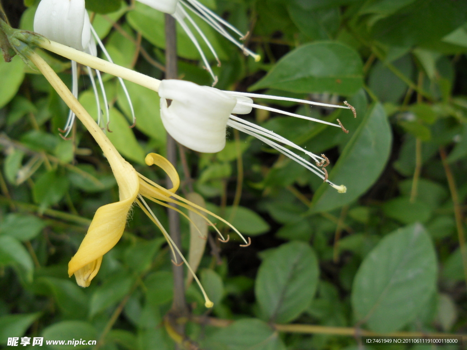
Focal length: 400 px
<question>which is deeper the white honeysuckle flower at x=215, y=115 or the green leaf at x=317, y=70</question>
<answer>Looks like the green leaf.</answer>
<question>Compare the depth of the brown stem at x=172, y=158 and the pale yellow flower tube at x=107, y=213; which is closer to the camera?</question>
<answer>It looks like the pale yellow flower tube is nearer.</answer>
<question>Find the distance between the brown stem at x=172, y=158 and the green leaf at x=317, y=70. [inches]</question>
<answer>That's roughly 1.6 in.</answer>
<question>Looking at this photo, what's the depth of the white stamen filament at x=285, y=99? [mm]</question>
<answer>About 63 mm from the camera.</answer>
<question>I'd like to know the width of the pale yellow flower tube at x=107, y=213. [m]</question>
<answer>It's about 0.007 m across.</answer>
